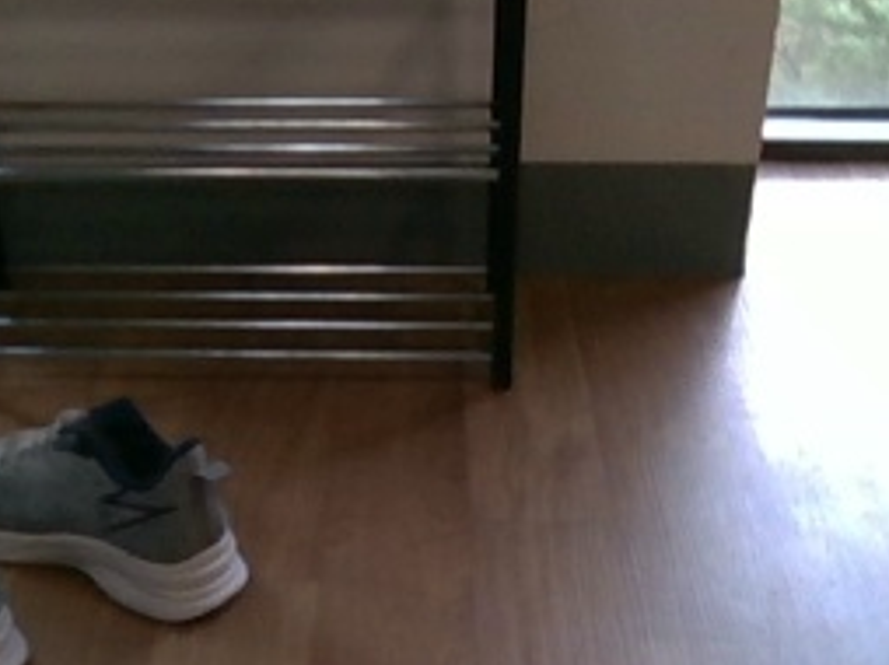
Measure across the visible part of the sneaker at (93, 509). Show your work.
Physical size ≈ 11.7 cm
Opposite edges: (72, 565), (132, 408)
Size in pixels = √((132 - 72)² + (565 - 408)²) = 168 px
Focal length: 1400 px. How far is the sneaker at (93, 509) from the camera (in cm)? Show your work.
Distance from the camera = focal length · physical size / size in pixels = 1400 · 11.7 / 168 = 97.5 cm
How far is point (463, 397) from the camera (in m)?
1.237
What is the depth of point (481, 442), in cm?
117.0
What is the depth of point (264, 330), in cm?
134.6
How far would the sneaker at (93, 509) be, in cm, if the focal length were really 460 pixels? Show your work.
Distance from the camera = focal length · physical size / size in pixels = 460 · 11.7 / 168 = 32.0 cm
